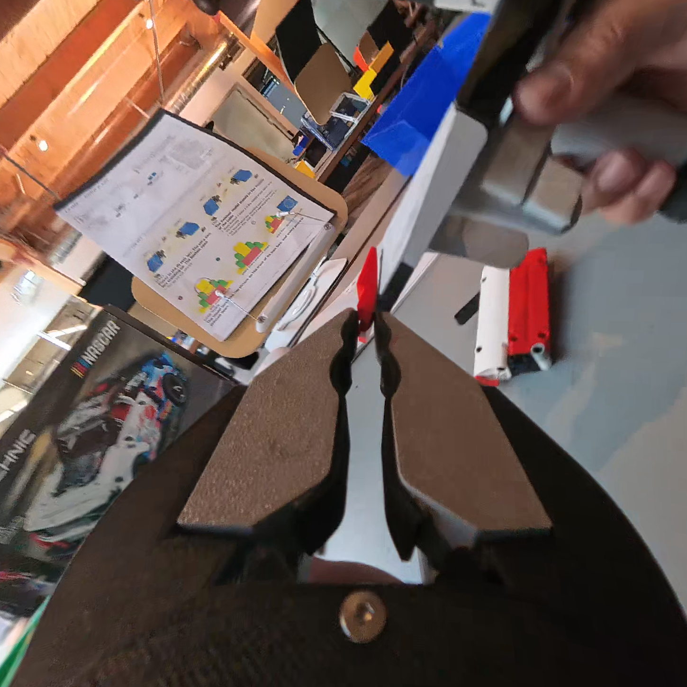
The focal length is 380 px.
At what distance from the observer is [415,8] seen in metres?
4.78

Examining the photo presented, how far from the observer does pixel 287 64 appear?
1790 millimetres

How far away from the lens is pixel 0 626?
201.1cm

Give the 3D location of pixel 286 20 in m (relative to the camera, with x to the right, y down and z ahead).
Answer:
(-0.238, -1.399, 1.698)

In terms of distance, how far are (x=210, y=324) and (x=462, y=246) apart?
51.5 cm

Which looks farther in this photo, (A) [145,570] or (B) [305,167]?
(B) [305,167]

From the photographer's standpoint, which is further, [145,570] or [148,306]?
[148,306]

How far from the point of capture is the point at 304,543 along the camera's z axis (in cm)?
7.2

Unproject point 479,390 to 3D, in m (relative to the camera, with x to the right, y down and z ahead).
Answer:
(0.034, 0.012, 0.092)

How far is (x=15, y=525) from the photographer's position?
1.976 ft

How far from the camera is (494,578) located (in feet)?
0.19

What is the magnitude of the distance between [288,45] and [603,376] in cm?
210.7

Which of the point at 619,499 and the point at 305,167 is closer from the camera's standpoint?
the point at 619,499

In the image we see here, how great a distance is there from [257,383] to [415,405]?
0.04 m

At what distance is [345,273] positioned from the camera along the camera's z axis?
68.1 centimetres

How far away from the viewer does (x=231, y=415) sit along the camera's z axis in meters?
0.09

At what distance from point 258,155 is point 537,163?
658mm

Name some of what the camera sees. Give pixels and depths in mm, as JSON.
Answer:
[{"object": "grey table", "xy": [650, 387], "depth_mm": 165}, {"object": "instruction sheet", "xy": [207, 229], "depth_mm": 659}, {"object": "small flat red tile", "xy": [366, 289], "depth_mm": 137}]
